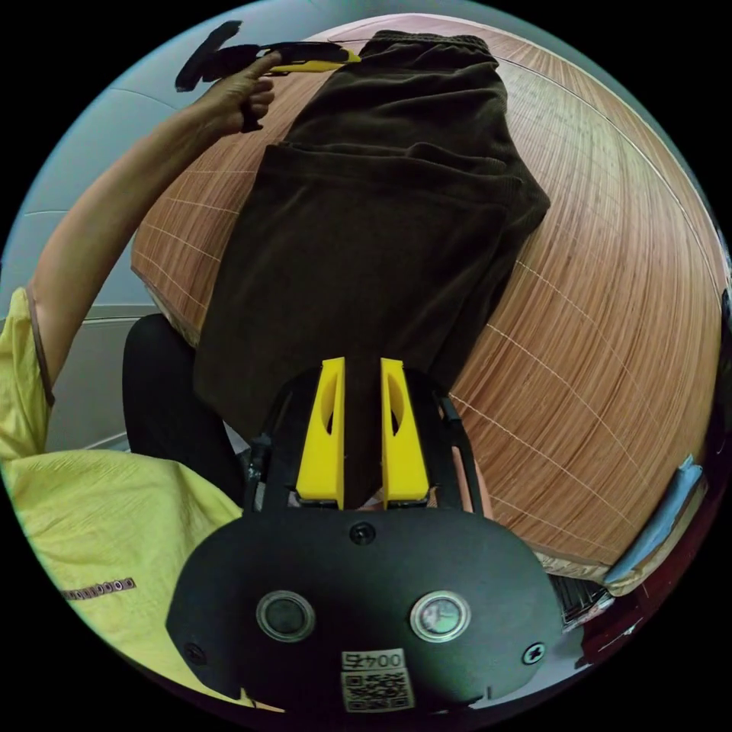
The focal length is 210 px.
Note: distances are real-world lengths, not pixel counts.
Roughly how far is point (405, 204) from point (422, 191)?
0.064 feet

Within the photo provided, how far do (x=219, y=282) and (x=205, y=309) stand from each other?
5.2 centimetres

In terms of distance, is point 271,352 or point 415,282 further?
point 271,352

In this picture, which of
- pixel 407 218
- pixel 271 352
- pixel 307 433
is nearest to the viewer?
pixel 307 433

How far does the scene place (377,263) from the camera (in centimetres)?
16.2

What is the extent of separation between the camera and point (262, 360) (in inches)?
7.98

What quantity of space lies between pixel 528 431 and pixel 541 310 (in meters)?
0.113

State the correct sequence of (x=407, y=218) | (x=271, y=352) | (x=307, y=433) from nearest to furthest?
(x=307, y=433) → (x=407, y=218) → (x=271, y=352)

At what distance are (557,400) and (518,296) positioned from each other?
0.105 m

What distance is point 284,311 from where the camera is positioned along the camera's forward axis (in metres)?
0.188

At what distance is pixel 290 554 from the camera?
3.8 centimetres

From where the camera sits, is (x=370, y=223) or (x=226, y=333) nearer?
(x=370, y=223)

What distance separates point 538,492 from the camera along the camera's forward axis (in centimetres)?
16.9

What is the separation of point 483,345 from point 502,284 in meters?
0.055

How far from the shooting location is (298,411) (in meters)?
0.085

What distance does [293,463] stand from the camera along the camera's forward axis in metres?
0.066

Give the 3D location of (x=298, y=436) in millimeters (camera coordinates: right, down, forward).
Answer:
(-26, 25, 75)

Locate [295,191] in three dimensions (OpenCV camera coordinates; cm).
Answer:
(-7.6, -18.8, 16.8)

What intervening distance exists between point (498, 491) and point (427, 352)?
0.559ft

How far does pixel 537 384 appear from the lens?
156 mm

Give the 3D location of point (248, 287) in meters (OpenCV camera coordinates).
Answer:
(-0.128, -0.090, 0.198)

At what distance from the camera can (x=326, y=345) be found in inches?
7.23
